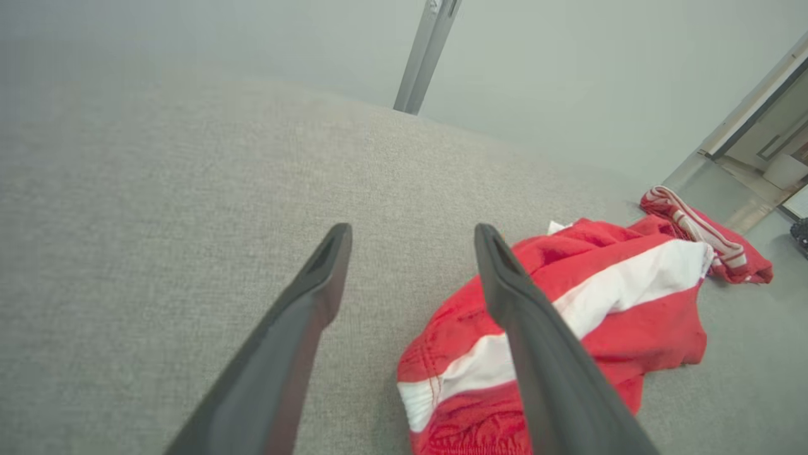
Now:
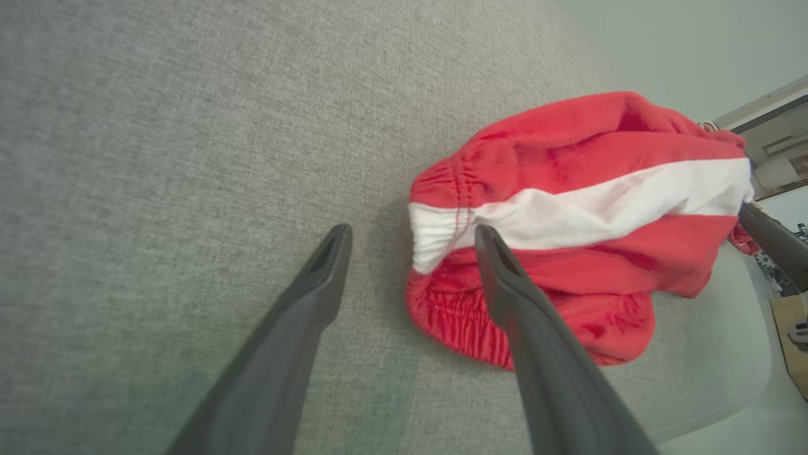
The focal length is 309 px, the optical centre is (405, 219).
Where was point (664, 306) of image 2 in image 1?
[671, 379]
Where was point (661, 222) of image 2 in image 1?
[609, 321]
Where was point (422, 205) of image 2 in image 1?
[405, 383]
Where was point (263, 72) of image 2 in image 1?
hidden
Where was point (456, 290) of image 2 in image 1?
[455, 432]
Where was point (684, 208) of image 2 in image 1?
[622, 306]
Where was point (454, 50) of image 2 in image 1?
[415, 231]
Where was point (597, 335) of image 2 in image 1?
hidden
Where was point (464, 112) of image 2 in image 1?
[432, 277]
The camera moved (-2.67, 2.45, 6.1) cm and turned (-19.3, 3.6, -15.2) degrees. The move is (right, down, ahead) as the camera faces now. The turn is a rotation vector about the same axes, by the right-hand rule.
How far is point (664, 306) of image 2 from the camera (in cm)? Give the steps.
Same point in image 1: (671, 379)
Lens distortion: too large to triangulate
Estimated depth ≈ 22.6 cm
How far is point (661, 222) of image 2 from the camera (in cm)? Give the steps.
Same point in image 1: (609, 321)
Lens distortion: small
Corrected for the turn = (609, 321) rotated by (19.3, -3.6, 15.2) degrees = (552, 255)
Shift in x = 552 − 661 = -109 px
Pixels from centre = 552 − 405 = 147 px
Depth = (focal length × move right − pixels from centre × move ahead) ÷ shift = (309 × (-2.67) − 147 × 6.1) ÷ (-109) = (-825.03 − 896.7) ÷ (-109) = -1721.73 ÷ (-109) = 15.8 cm
